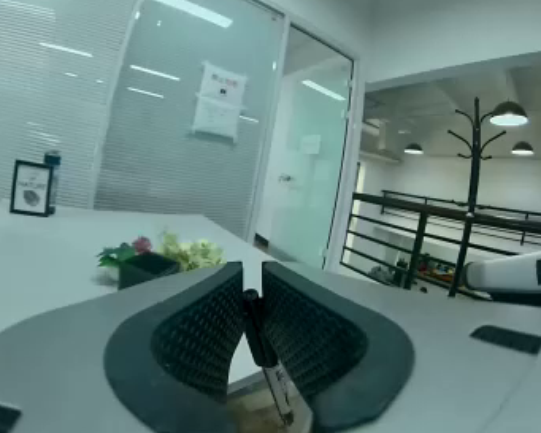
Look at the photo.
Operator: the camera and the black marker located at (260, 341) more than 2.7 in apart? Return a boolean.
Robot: true
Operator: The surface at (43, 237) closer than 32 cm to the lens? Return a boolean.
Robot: false
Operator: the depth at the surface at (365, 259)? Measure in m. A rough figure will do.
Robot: 2.66
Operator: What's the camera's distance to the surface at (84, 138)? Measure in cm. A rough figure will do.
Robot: 109
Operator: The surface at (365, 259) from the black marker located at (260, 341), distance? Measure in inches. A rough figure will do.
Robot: 109
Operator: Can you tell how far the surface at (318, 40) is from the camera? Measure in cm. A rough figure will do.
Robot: 178
